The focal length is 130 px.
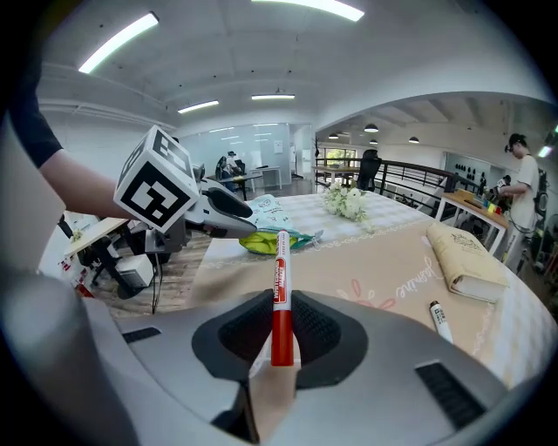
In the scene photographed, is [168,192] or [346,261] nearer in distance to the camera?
[168,192]

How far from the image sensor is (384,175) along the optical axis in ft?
7.352

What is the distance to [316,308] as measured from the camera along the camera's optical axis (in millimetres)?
76

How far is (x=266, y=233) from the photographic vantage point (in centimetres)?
25.8

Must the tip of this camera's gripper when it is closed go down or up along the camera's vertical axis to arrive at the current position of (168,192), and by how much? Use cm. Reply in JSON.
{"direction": "up", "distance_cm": 8.2}

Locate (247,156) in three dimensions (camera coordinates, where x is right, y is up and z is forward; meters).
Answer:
(-1.273, 2.591, 4.469)

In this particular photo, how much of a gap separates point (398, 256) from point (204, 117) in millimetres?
5904

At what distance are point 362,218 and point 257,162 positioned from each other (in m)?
5.036

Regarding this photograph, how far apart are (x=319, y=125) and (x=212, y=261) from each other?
572.1 centimetres

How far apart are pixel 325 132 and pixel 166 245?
5.879 metres

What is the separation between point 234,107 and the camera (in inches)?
139.42

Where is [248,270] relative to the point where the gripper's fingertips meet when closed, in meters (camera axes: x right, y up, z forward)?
(-0.053, -0.029, 0.125)

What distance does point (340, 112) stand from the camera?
2.961m

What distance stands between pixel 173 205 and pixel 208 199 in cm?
7.4

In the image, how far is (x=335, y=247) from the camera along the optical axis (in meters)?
0.272

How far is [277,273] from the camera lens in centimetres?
12.7

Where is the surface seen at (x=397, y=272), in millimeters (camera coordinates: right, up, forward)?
(212, -85, 188)

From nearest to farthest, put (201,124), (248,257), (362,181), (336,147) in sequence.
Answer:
(248,257)
(362,181)
(201,124)
(336,147)

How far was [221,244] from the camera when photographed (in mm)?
312

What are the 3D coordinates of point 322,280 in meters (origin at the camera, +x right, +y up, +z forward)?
(0.066, -0.088, 0.200)

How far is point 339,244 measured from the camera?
0.281m

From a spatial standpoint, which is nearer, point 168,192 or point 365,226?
point 168,192

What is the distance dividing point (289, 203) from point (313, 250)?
0.319 m

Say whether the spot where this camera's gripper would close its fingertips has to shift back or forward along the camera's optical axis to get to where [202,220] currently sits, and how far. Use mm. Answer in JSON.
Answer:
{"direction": "forward", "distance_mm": 38}

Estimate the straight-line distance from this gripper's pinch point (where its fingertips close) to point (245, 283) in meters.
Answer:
0.119

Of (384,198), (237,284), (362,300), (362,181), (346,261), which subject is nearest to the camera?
(362,300)

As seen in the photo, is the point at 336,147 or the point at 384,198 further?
the point at 336,147
